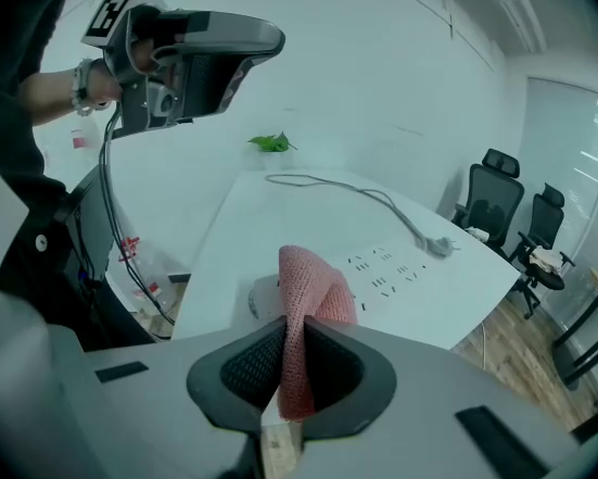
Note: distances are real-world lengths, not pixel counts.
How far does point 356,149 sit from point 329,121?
0.763 ft

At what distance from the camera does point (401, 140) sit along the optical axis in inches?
34.22

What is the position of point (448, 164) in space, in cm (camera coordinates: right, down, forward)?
(129.6, -64.4, 103.5)

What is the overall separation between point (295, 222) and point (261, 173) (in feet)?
1.716

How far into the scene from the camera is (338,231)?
0.986 ft

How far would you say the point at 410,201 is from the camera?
1.568 ft

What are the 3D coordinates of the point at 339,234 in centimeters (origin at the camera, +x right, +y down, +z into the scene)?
(7.4, -1.0, 29.4)

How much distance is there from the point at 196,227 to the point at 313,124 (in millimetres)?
890

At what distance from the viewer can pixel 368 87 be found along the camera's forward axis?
2.176ft

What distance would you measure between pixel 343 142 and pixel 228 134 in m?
0.618

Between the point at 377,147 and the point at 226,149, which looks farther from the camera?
the point at 377,147

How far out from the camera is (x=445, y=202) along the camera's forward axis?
1269 millimetres

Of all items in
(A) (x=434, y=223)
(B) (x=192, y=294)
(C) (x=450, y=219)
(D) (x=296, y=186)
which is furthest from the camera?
(C) (x=450, y=219)

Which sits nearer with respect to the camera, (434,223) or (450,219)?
(434,223)

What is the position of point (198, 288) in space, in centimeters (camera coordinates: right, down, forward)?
(-12.1, 5.9, 17.6)

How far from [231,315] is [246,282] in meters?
0.046

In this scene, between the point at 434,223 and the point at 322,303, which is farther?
the point at 434,223

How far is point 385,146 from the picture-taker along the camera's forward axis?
87.5cm

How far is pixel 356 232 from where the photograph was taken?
300 millimetres

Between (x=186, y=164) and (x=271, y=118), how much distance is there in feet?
1.639

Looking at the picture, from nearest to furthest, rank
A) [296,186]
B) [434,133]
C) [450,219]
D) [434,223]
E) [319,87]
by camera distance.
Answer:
1. [434,223]
2. [296,186]
3. [319,87]
4. [434,133]
5. [450,219]

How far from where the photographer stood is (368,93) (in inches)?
26.93

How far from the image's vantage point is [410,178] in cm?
104.3
